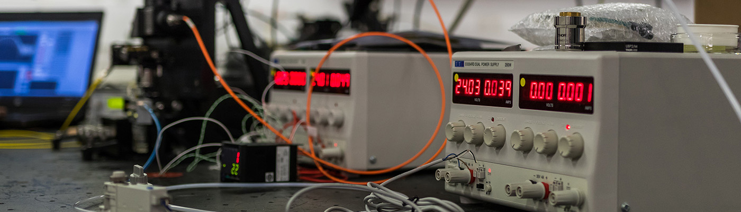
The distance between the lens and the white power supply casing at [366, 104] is 155 cm.
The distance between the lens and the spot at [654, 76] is 118 cm.
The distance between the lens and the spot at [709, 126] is 121 cm.
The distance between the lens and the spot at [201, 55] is 168 cm.
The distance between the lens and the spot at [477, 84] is 130 cm.
